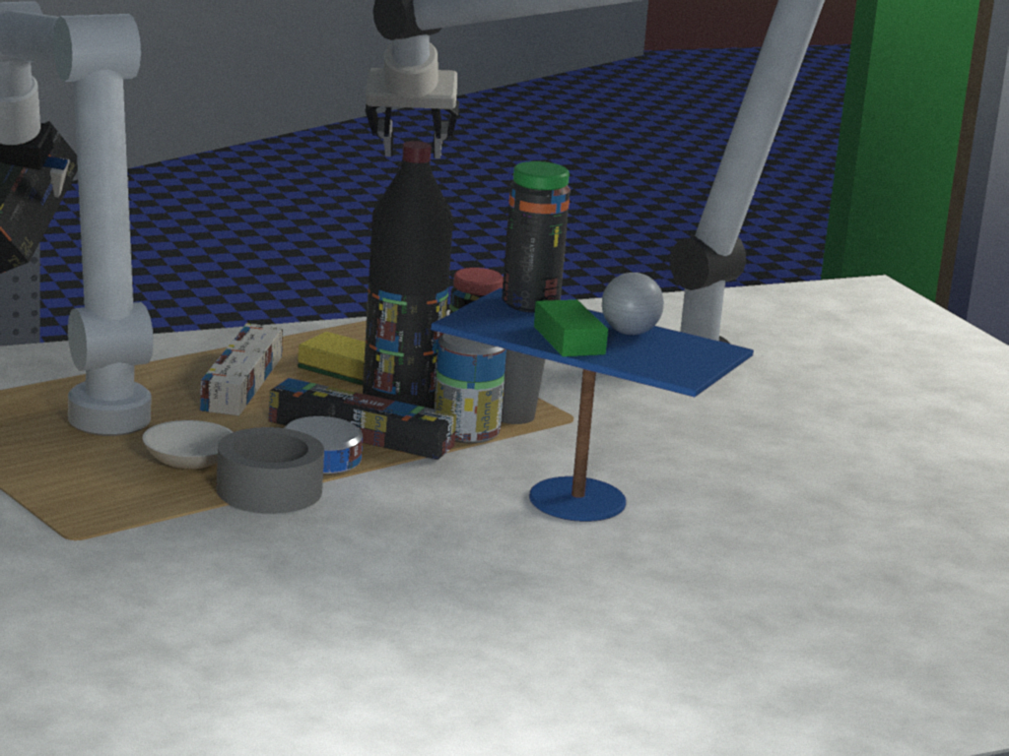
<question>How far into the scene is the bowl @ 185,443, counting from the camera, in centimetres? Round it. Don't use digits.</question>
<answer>two hundred forty centimetres</answer>
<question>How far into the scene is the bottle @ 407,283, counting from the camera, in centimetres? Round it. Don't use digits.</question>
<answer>two hundred forty-four centimetres</answer>
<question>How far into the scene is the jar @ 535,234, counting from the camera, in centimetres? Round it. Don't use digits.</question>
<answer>two hundred thirty-one centimetres</answer>
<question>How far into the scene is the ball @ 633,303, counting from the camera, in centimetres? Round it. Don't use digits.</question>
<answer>two hundred twenty-seven centimetres</answer>
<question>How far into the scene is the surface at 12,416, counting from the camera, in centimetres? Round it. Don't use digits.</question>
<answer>two hundred forty-five centimetres</answer>
